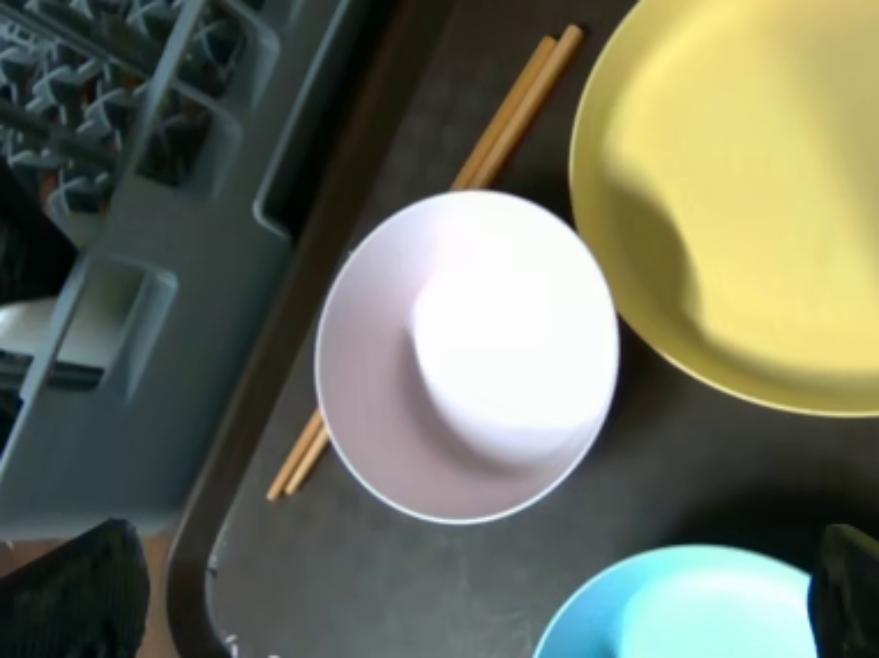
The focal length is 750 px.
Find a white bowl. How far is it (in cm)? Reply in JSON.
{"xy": [467, 338], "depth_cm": 31.8}
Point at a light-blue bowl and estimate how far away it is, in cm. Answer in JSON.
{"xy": [677, 652], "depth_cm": 26.3}
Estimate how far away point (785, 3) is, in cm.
28.1
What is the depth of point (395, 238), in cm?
29.2
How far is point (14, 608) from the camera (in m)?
0.071
